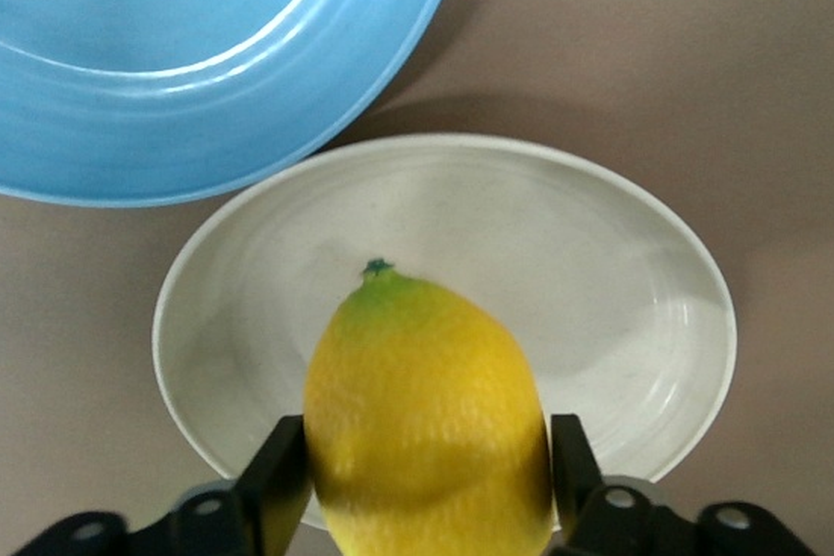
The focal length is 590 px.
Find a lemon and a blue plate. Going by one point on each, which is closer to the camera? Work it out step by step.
Lemon: at (427, 432), depth ≈ 13.0 cm
Blue plate: at (196, 15), depth ≈ 15.2 cm
Compare the depths: 13.0 < 15.2
Closer: lemon
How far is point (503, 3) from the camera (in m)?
0.163
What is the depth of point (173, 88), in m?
0.161
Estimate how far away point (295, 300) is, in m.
0.205
